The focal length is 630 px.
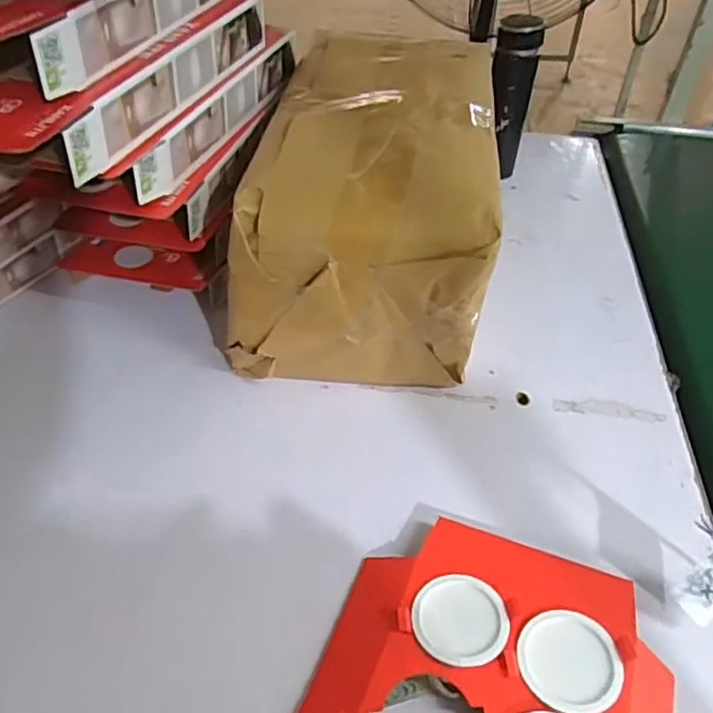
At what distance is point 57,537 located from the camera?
55.6cm

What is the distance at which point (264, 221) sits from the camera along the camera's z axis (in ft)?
1.866

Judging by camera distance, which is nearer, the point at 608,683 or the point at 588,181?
the point at 608,683

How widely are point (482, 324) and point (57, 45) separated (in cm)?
51.6

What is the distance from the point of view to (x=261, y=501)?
575 mm

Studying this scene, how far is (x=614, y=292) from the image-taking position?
2.703 ft

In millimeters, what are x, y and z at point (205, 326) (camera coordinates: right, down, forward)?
(-180, -36, 747)

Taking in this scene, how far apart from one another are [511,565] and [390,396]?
222mm

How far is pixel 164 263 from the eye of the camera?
2.428 ft

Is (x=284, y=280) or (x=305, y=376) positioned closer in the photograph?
(x=284, y=280)

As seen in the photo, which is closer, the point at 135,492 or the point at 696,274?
the point at 135,492

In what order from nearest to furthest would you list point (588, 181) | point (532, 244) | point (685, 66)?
point (532, 244) → point (588, 181) → point (685, 66)

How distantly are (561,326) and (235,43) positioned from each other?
0.495 meters

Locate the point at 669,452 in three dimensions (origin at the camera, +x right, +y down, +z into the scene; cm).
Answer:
(32.0, 9.8, 64.0)

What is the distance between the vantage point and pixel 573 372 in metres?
0.717

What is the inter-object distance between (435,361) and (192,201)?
300 mm

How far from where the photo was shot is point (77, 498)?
581 mm

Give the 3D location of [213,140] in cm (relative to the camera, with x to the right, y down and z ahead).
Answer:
(-15.5, -23.4, 67.8)

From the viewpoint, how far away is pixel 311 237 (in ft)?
1.862

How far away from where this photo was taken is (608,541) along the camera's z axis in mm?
568

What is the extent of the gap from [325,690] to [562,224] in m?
0.716

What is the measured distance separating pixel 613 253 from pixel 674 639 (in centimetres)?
54.6

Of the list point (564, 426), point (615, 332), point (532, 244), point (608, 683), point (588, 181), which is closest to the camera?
point (608, 683)
